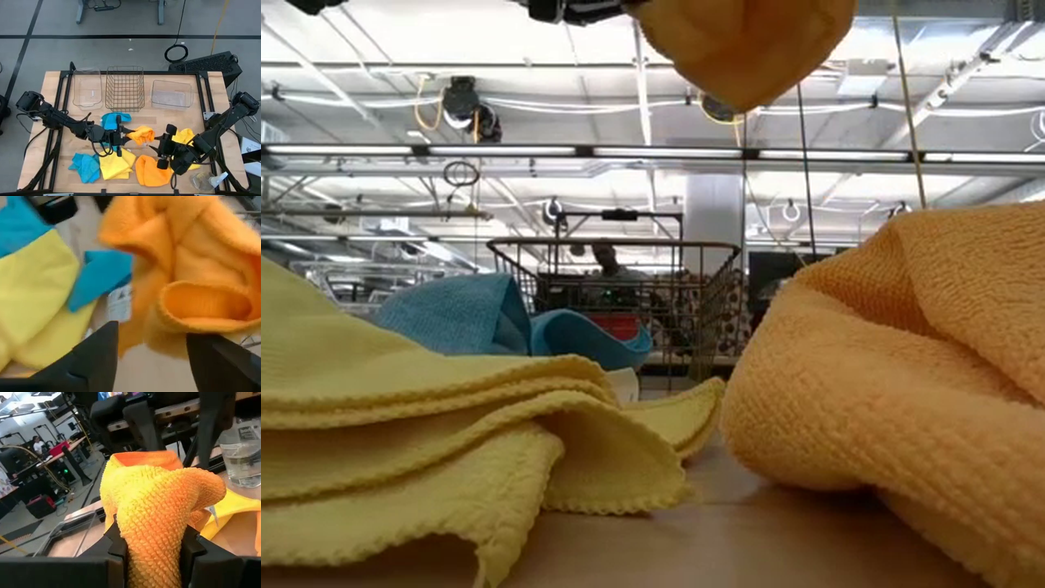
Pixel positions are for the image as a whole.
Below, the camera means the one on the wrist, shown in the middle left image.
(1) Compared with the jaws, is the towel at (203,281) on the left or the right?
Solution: right
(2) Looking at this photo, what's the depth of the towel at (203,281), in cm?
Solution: 10.0
